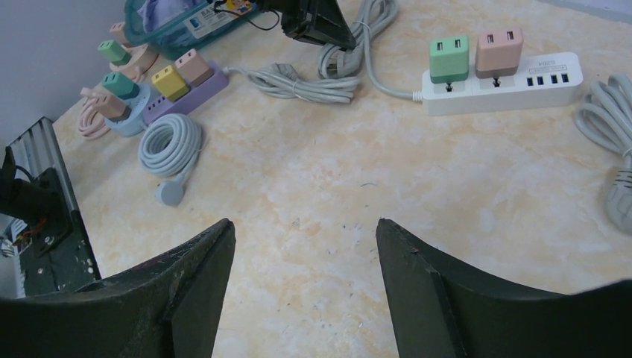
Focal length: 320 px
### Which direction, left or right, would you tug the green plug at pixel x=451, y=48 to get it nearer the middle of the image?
left

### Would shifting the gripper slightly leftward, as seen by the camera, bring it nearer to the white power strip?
no

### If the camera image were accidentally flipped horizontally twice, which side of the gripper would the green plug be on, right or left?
right

